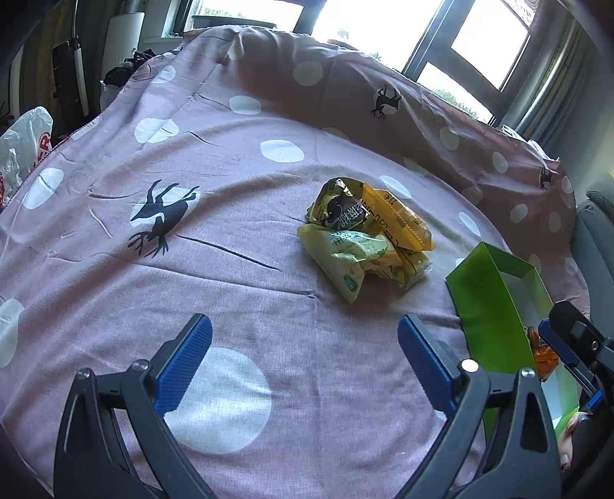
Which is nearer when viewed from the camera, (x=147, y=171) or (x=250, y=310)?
(x=250, y=310)

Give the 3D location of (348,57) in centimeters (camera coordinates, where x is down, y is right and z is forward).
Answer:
(-46.7, 9.9, 42.1)

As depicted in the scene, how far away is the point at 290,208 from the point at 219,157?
0.382 ft

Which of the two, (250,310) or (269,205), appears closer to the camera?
(250,310)

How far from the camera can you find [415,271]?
0.227m

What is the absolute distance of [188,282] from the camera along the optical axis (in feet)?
0.515

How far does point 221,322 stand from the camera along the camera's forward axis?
0.485ft

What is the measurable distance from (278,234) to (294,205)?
0.052m

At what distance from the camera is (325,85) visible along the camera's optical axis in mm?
441

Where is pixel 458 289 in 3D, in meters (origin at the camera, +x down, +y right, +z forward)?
(0.046, 0.180, 0.237)

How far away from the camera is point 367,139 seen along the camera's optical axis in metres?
0.489

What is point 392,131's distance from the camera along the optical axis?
482 millimetres

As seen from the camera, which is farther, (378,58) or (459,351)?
(378,58)

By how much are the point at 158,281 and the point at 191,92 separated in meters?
0.373

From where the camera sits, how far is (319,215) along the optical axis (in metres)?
0.207

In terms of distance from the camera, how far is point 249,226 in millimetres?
214

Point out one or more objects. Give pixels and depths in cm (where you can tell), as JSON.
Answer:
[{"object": "white plastic bag", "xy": [23, 154]}, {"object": "sheet", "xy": [230, 269], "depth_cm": 17.8}, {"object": "green box", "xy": [487, 307], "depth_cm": 18.9}]

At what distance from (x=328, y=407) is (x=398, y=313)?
11.2 centimetres
